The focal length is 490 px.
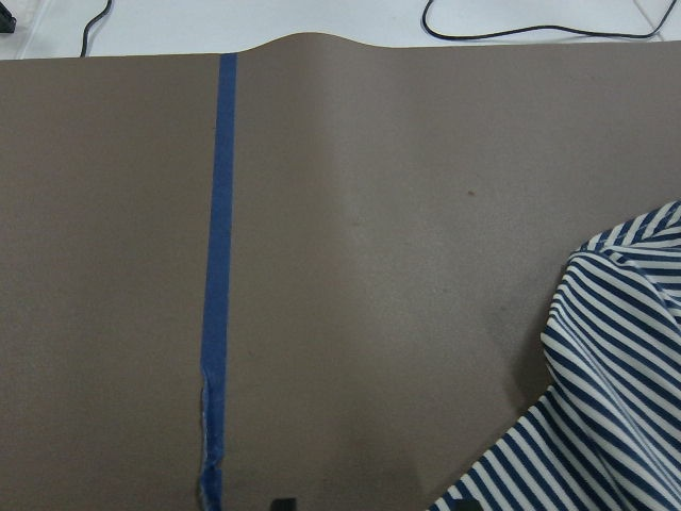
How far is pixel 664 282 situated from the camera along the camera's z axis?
22.0 centimetres

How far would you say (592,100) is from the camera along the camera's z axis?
28.4 centimetres

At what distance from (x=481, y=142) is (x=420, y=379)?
5.41 inches

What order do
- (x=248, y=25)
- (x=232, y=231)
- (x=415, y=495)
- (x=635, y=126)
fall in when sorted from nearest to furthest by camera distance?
(x=415, y=495), (x=232, y=231), (x=635, y=126), (x=248, y=25)

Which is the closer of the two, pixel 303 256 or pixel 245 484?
pixel 245 484

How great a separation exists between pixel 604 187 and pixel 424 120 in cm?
9.9

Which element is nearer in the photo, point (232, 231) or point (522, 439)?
point (522, 439)

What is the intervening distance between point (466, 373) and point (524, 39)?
42.3 centimetres

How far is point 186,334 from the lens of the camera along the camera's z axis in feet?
0.658

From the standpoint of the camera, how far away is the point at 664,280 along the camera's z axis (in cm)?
22.0

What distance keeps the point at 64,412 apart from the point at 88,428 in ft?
0.039

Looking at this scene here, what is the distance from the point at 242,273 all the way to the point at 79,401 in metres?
0.079

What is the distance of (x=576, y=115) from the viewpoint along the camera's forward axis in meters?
0.277

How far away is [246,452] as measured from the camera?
0.177 meters

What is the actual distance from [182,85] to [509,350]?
0.223m

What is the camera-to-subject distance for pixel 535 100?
0.283 metres

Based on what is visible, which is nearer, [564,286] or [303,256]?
[564,286]

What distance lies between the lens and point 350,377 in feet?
0.631

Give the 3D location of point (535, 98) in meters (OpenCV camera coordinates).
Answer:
(0.112, -0.092, 0.284)

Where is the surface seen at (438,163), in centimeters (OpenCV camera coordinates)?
(5.0, -4.9, 25.4)

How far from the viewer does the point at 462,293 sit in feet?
0.703

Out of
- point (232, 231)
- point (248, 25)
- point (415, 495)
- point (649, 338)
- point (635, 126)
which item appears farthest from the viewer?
point (248, 25)

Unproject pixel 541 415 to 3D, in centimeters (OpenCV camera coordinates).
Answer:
(7.5, 5.9, 18.5)
